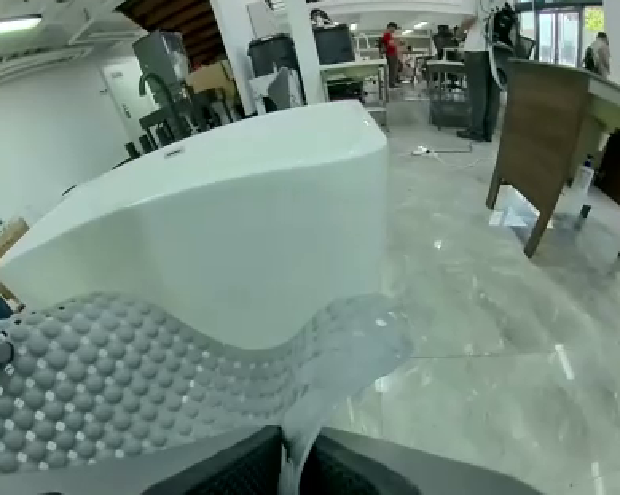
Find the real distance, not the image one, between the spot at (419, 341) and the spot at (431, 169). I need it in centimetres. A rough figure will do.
149 cm.

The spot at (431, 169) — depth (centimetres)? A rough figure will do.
174 cm.

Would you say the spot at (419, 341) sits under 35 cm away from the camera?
No.

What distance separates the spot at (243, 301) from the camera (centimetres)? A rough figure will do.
44 cm.

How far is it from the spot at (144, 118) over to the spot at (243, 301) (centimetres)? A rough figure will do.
338 cm.

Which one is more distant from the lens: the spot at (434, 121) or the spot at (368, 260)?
The spot at (434, 121).

